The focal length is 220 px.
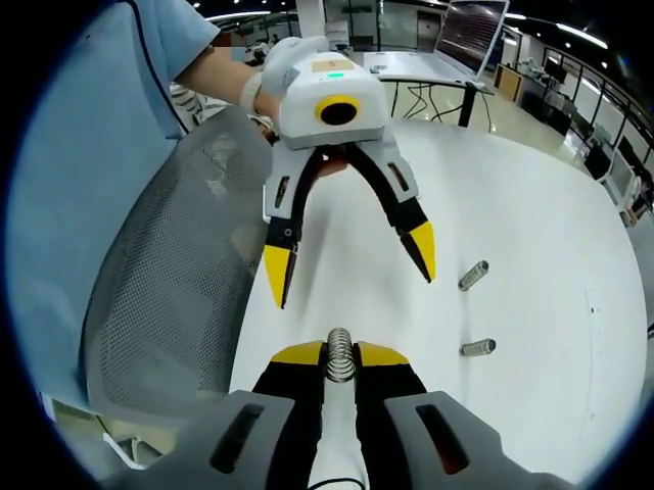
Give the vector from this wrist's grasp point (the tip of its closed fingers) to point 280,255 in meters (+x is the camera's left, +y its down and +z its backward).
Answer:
(0.044, -0.057, -0.028)

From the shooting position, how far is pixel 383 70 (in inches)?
13.06

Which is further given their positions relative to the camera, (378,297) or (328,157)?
(378,297)

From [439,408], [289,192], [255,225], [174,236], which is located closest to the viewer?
[439,408]

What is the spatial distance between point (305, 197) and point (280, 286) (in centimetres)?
7.4

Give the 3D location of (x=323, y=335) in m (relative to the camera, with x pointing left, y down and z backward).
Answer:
(0.014, 0.093, -0.223)

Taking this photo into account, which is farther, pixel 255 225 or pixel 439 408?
pixel 255 225

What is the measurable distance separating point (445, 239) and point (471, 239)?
0.145ft

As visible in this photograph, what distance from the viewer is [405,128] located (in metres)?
0.43

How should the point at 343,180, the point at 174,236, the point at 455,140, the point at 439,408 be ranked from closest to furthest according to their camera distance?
the point at 439,408 → the point at 174,236 → the point at 343,180 → the point at 455,140

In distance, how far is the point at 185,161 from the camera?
21.5cm

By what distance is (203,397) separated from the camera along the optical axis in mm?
180

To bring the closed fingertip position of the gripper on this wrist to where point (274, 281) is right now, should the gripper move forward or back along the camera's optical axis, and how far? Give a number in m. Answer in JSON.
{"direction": "forward", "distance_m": 0.031}

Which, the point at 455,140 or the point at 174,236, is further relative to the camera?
the point at 455,140

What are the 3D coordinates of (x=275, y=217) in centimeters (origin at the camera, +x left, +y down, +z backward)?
(4.5, -2.4, -15.5)

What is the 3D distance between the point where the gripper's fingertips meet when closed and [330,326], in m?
0.11

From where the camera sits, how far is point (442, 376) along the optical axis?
0.18 m

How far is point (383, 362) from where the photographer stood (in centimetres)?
8.4

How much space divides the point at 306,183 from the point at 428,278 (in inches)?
4.97

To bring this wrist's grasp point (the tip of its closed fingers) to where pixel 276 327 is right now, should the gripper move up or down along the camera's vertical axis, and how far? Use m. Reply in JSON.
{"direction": "down", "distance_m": 0.028}

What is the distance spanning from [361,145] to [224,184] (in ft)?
0.69

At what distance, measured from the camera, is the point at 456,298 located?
0.23 m

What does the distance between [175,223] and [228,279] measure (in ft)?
0.35

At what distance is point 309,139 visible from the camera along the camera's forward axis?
0.457 feet

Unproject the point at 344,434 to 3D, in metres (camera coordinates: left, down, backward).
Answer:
(-0.009, 0.191, -0.163)

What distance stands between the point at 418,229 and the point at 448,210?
0.18m

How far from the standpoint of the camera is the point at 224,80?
0.531 ft
